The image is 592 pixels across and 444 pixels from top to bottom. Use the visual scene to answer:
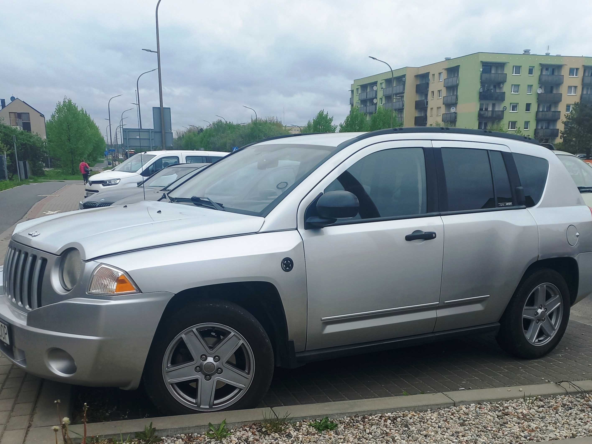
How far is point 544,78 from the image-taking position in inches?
3119

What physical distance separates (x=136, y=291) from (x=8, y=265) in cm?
126

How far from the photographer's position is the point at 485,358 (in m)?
4.80

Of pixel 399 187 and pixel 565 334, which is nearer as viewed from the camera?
pixel 399 187

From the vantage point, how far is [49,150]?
55109mm

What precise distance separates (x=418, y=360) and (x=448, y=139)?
1.88 meters

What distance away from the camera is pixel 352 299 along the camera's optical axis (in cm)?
364

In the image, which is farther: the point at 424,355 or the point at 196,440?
the point at 424,355

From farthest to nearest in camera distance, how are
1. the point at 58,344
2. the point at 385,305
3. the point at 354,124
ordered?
the point at 354,124, the point at 385,305, the point at 58,344

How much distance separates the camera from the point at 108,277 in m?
2.95

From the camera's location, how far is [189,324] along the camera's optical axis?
3.15m

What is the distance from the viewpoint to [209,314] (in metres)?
3.18

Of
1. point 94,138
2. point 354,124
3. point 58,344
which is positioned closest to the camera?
point 58,344

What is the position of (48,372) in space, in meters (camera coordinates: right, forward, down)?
(-1.40, 3.07, 0.85)

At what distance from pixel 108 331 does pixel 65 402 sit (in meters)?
0.85

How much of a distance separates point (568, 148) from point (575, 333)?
2385 inches

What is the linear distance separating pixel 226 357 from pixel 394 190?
5.58 ft

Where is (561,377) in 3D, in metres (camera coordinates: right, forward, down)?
(2.10, 4.37, 1.23)

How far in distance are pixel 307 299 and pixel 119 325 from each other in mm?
1151

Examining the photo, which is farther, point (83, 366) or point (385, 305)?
point (385, 305)

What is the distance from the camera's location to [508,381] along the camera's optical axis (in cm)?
426

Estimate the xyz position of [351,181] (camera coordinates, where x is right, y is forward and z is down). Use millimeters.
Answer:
(386, 3805, -279)

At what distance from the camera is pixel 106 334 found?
2.93m
